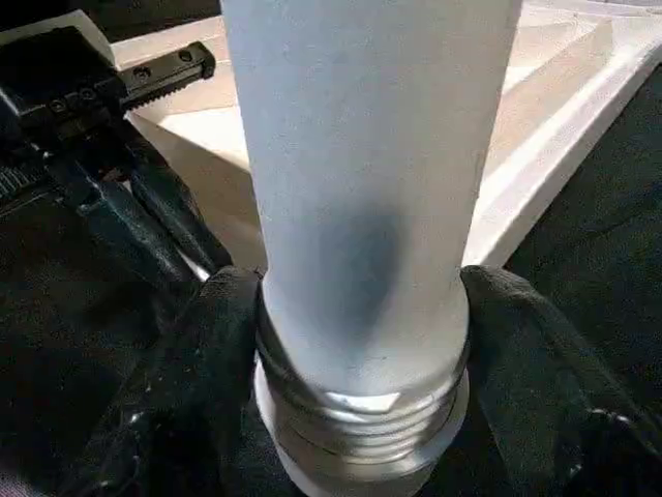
Give the depth of the spot at pixel [143, 233] relative to the camera.
Answer:
about 15.3 cm
Give the depth of the spot at pixel [607, 348] relative to the camera.
Answer:
about 15.6 cm
Give the depth of the spot at pixel [454, 471] relative to the camera.
Answer:
about 12.7 cm
Give the depth of the spot at pixel [58, 155] relative to the camera.
Answer:
about 14.6 cm
Give the depth of the spot at pixel [85, 183] relative to the camera.
Answer:
about 14.9 cm
Give the depth of the spot at pixel [514, 353] relative to the camera.
Answer:
about 6.9 cm
Please estimate how far the spot at pixel [143, 233] lies from the spot at pixel [85, 183].
Answer:
about 2.7 cm
Not the pixel distance, the real one: how far is the spot at pixel [58, 155] from the spot at pixel [607, 348]?
Answer:
about 21.7 cm
